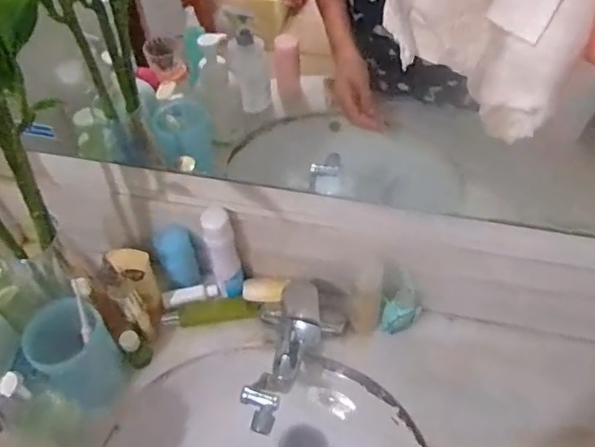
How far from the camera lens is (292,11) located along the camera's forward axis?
258.1 cm

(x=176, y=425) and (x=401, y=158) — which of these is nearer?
(x=176, y=425)

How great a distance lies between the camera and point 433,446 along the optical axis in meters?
0.714

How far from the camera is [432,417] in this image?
72.9 centimetres

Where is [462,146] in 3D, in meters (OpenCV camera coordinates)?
(0.293, -0.136, 0.946)

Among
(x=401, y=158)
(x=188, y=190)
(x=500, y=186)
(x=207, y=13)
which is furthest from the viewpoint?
(x=207, y=13)

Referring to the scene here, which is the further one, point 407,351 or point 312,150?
point 312,150

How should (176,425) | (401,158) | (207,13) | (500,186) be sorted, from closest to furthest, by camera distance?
(176,425) → (500,186) → (401,158) → (207,13)

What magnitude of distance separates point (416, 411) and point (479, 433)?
0.281 feet

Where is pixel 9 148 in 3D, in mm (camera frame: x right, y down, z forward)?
(-265, -69, 499)

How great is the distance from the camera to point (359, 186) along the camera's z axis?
3.474ft

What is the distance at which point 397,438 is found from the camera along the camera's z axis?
0.761m

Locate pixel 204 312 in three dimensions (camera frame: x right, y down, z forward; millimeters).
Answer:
(-132, 127, 769)

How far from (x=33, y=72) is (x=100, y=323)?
39.3cm

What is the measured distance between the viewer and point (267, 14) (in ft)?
8.193

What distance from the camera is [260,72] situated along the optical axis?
1.043 meters

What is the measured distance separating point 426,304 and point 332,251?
152mm

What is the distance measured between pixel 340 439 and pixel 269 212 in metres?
0.363

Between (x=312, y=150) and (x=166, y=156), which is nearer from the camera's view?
(x=166, y=156)

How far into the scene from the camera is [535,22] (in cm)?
24.7

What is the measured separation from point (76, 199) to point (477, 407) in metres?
0.613

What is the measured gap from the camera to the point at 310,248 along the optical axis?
786 millimetres

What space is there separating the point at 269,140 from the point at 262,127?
0.031m
